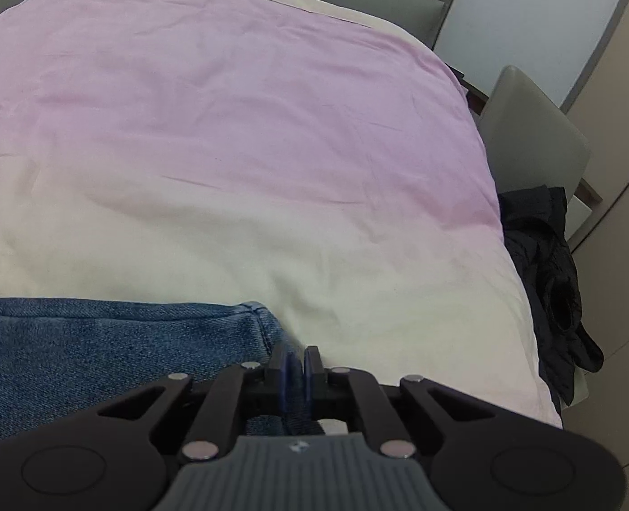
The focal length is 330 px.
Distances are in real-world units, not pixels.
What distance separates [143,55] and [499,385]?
415 mm

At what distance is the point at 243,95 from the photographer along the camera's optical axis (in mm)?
282

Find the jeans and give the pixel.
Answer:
(102,353)

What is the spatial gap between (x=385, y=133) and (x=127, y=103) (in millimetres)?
250

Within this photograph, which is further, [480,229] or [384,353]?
[480,229]

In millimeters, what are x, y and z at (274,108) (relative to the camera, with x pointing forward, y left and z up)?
(288, 36, 137)

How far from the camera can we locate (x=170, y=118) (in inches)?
9.46

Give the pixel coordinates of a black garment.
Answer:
[550,259]

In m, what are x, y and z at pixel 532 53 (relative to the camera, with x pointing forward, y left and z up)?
(0.901, -0.835, 0.784)

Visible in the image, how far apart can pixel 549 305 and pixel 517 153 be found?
31.3 cm

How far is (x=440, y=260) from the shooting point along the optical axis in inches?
11.10

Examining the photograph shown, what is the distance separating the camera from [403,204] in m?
0.300

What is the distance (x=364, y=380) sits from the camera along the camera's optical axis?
91 mm

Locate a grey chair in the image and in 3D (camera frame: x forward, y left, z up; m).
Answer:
[533,137], at (0.572, -0.470, 0.258)

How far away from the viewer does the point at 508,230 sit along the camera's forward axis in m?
0.488

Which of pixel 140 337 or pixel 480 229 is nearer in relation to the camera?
pixel 140 337

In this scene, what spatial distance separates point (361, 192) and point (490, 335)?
0.157 meters

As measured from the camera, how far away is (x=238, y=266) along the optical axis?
0.198 m

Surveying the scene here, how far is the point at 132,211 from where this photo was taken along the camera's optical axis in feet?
0.612

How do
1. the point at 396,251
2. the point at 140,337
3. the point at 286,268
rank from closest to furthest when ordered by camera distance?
1. the point at 140,337
2. the point at 286,268
3. the point at 396,251
